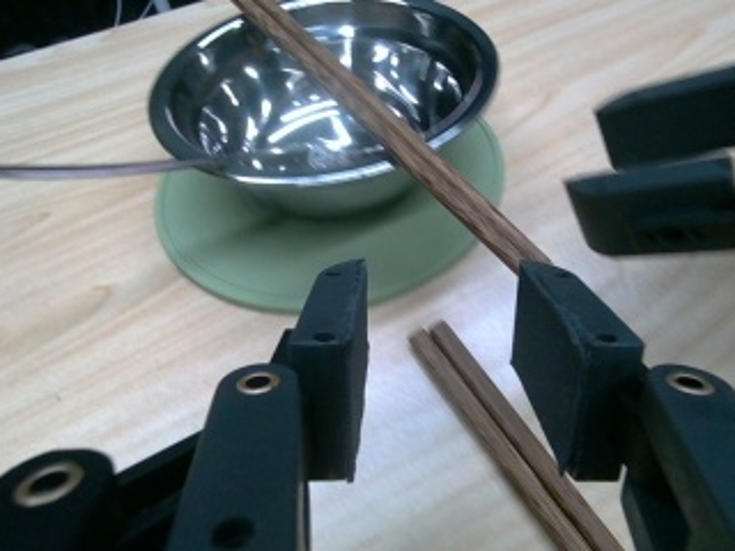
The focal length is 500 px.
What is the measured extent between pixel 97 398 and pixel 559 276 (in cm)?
16.3

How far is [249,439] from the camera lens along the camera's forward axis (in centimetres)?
5.7

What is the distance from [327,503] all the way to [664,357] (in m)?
0.121

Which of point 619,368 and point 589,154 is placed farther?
point 589,154

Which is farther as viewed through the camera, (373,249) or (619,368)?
(373,249)

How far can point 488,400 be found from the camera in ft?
0.514

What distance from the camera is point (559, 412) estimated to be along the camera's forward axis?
7.7 cm

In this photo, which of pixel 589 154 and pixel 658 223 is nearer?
pixel 658 223

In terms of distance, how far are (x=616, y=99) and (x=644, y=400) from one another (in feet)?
0.383

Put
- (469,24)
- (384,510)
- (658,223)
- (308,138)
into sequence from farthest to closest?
1. (308,138)
2. (469,24)
3. (384,510)
4. (658,223)

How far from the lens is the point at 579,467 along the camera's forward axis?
7.3cm

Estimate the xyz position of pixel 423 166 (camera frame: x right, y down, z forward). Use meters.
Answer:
(0.017, -0.033, 0.149)

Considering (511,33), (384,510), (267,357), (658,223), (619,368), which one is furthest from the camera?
(511,33)

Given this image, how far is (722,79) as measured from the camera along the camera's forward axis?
13.0 centimetres

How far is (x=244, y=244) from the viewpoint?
0.210m

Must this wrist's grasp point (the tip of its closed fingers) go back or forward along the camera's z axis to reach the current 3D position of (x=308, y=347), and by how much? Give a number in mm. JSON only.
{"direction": "back", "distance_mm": 42}

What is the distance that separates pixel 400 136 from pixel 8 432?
0.165 m

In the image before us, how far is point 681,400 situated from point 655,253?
3.21 inches

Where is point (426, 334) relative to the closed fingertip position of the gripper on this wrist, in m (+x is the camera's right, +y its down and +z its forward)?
(0.005, 0.013, 0.059)

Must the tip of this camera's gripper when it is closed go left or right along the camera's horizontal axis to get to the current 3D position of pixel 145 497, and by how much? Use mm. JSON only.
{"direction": "left", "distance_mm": 42}

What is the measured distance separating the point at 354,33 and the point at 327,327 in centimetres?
20.7

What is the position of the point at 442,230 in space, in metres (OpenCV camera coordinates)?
(0.031, -0.018, 0.203)

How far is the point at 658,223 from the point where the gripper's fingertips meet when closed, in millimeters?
61

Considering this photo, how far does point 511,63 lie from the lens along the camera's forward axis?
281mm

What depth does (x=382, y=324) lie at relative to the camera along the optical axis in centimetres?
18.4

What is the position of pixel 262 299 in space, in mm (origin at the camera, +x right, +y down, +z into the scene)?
(-40, 9, 192)

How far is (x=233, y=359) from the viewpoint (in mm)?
182
